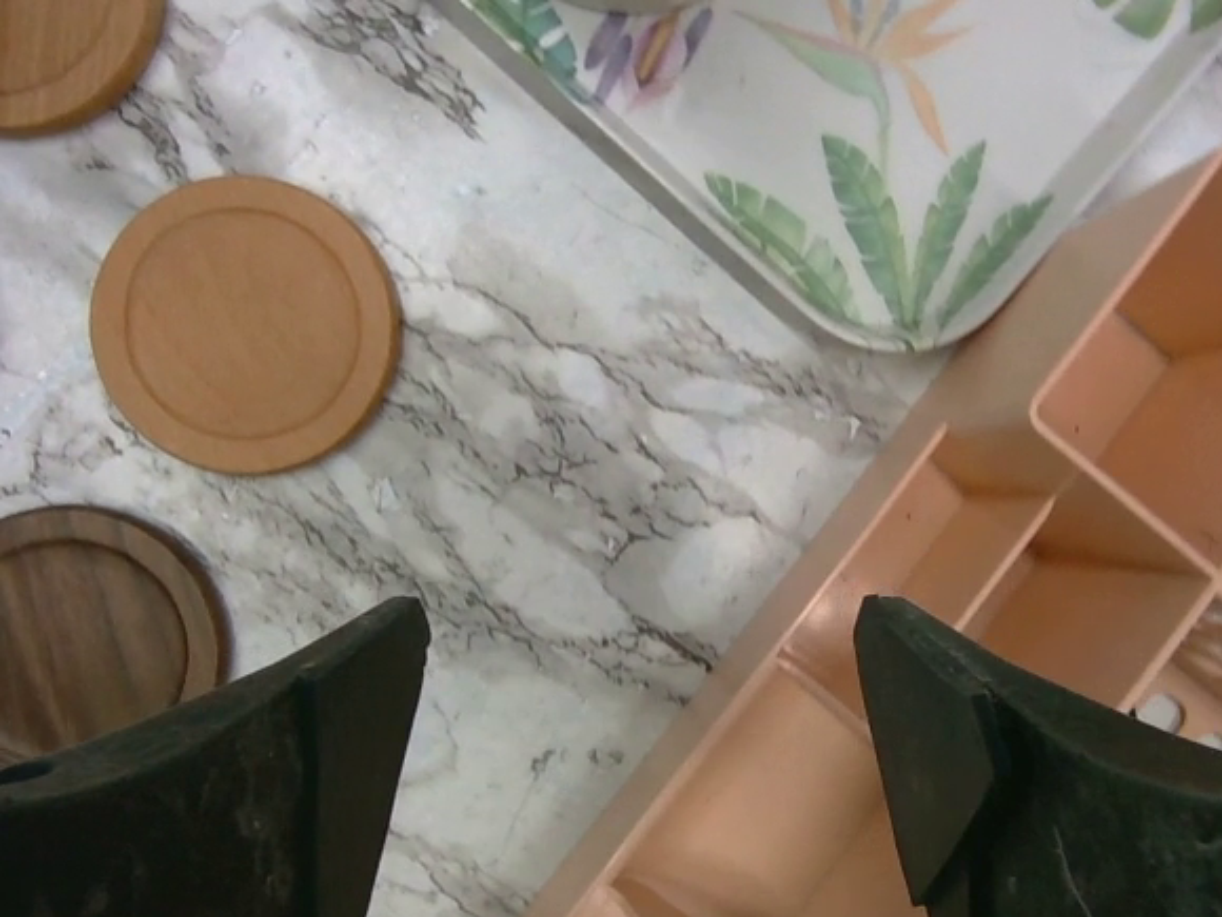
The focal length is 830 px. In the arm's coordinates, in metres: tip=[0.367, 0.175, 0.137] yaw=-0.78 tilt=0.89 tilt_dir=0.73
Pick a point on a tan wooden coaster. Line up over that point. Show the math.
Tan wooden coaster: at (243, 321)
Going straight down, the gripper lands at: (619, 569)
Gap right in the picture: about -0.114 m
Gap up in the picture: about 0.076 m
Picture right, in the arm's axes = (cos(yaw), sin(yaw)) = (cos(-0.78), sin(-0.78)) = (0.711, -0.703)
Picture up, in the arm's axes = (-sin(yaw), cos(yaw)) = (0.703, 0.711)
Move = gap right * picture right + gap up * picture up = -0.114 * (0.711, -0.703) + 0.076 * (0.703, 0.711) = (-0.028, 0.134) m
New position = tip + move = (0.367, 0.175) + (-0.028, 0.134) = (0.339, 0.309) m
Length of the move = sqrt((-0.028)^2 + 0.134^2) = 0.137 m
Already lined up (within 0.02 m)? 0.137 >= 0.02, so no
